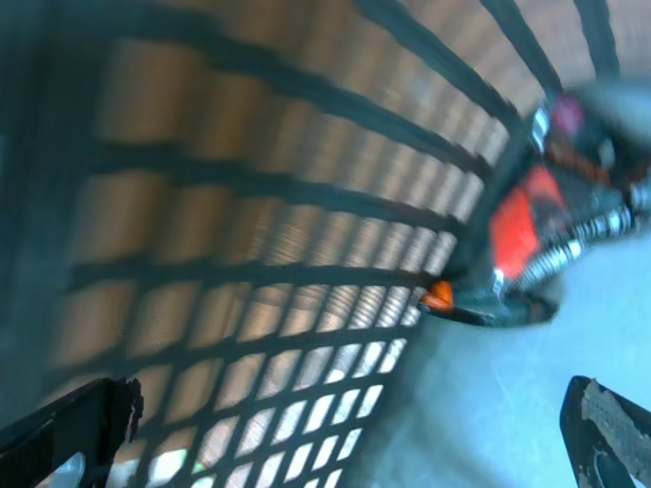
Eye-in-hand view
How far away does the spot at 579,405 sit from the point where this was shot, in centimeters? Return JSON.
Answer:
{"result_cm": 8.6}
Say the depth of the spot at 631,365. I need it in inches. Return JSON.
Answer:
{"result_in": 8.5}
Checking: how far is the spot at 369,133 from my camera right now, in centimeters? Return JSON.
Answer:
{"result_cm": 18.1}
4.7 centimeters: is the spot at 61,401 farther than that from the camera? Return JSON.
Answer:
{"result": true}
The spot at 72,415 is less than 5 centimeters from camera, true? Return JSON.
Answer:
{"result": false}
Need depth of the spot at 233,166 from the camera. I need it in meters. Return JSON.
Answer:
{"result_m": 0.149}
